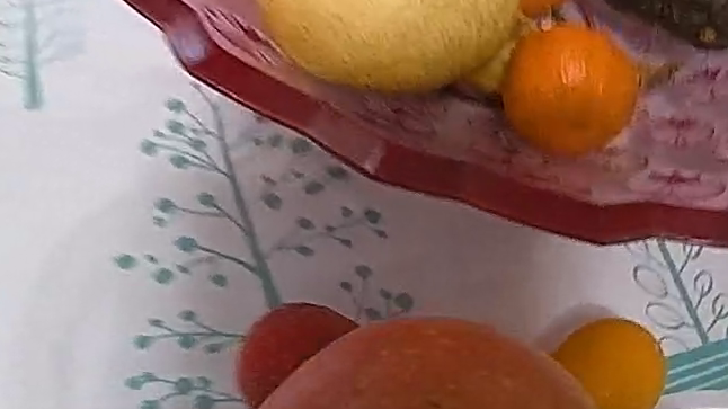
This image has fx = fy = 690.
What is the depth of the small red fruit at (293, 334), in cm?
16.4
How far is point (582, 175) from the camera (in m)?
0.18
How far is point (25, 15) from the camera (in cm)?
21.9
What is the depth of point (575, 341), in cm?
17.9
